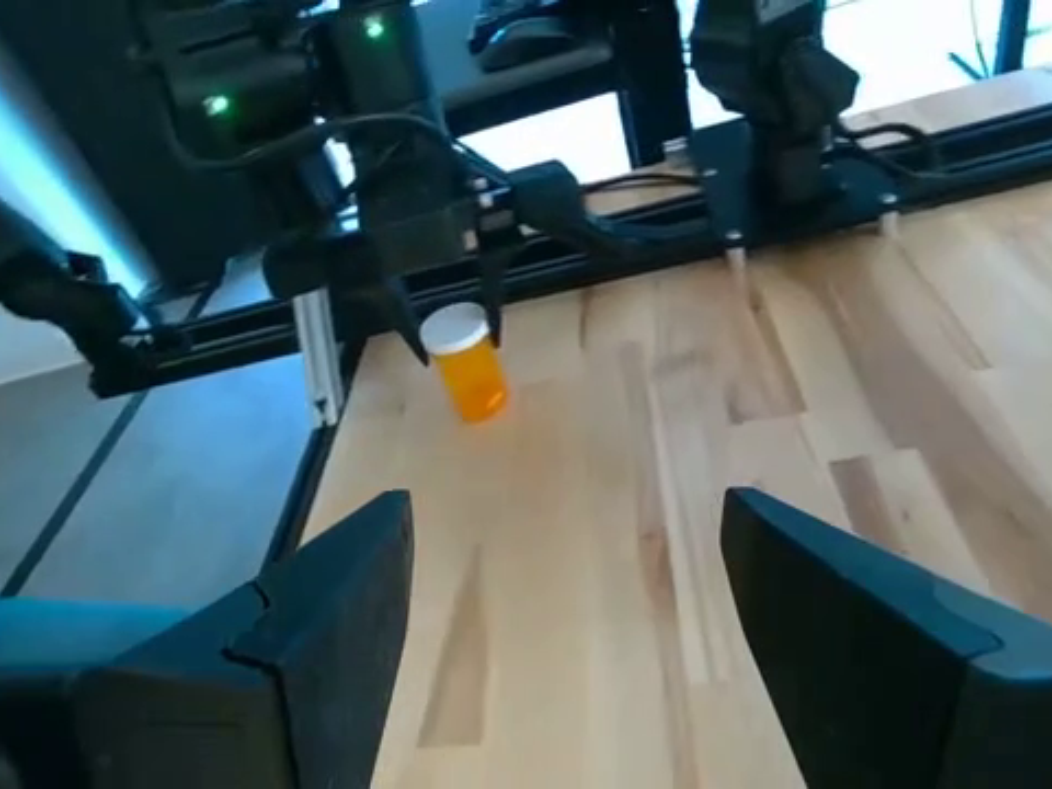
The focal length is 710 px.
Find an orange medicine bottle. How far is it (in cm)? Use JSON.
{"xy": [456, 338], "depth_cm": 43.9}
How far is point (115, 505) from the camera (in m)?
1.864
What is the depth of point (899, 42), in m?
2.475
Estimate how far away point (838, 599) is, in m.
0.075
